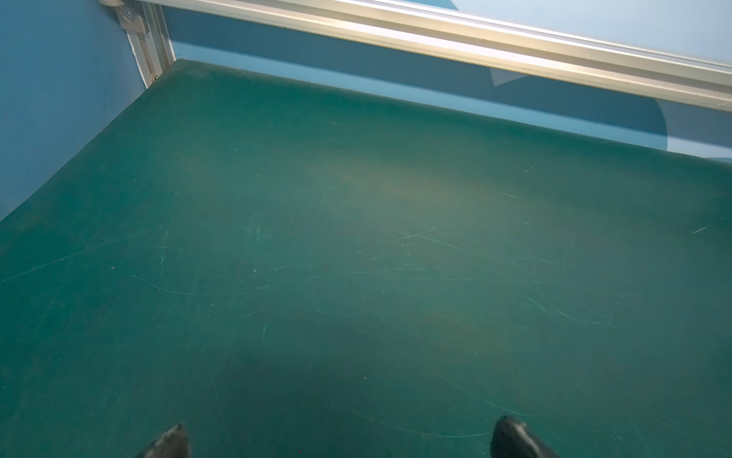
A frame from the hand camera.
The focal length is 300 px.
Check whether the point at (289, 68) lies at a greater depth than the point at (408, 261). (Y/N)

Y

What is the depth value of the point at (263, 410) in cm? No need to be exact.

15

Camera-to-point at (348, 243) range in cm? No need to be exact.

23

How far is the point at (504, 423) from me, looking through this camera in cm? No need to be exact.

9

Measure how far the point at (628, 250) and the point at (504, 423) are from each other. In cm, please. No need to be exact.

27

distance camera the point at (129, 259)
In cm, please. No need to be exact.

19

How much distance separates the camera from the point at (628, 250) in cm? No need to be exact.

28

